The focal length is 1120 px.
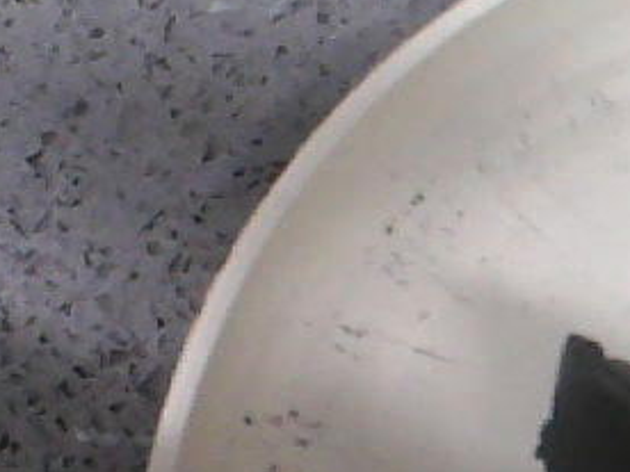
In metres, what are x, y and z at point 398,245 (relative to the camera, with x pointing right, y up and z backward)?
(0.011, -0.001, -0.159)

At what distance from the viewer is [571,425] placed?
0.106 meters

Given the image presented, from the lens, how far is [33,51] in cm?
16.7

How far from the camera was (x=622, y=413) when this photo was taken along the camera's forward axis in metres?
0.098

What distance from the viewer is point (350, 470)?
0.523ft

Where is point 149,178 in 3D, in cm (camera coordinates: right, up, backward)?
(-2.5, 0.8, -16.5)

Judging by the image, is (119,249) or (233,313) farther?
(119,249)

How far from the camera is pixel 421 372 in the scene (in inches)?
6.37

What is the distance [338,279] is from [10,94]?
5.7cm

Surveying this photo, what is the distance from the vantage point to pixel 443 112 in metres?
0.154

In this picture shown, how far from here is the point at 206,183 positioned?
16.6 centimetres

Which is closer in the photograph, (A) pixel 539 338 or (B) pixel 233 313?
(B) pixel 233 313

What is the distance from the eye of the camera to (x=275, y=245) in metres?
0.139

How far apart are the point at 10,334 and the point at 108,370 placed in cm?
1.5

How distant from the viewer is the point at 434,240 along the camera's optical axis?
0.527ft

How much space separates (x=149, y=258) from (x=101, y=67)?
0.100 feet

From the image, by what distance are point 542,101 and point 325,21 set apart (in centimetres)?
3.4

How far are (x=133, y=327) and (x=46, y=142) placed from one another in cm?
3.1

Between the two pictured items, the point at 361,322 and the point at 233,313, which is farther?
the point at 361,322

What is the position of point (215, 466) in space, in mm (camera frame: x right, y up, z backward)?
(-13, -30, -147)

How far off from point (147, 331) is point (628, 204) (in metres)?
0.071
